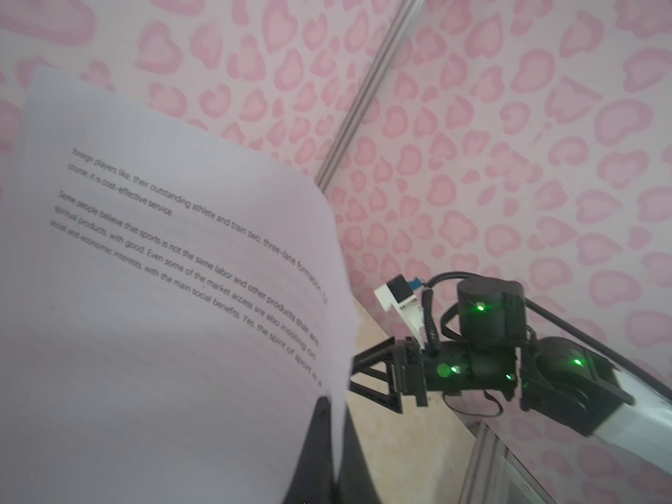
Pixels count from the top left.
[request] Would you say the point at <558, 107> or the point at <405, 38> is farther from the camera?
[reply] The point at <405, 38> is the farther one.
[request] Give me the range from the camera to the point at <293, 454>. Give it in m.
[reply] About 0.113 m from the camera.
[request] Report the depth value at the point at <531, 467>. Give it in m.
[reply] It's about 0.689 m away.
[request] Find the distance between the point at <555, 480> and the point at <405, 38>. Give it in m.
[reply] Roughly 1.024 m in a straight line.
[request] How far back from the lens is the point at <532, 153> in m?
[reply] I'd estimate 0.575 m.
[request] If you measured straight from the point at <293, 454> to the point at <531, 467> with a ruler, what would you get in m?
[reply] Somewhere around 0.859 m.
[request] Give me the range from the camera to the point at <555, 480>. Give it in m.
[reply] The point at <555, 480> sits about 0.665 m away.
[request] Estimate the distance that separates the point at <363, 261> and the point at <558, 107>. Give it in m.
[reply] Around 0.539 m.
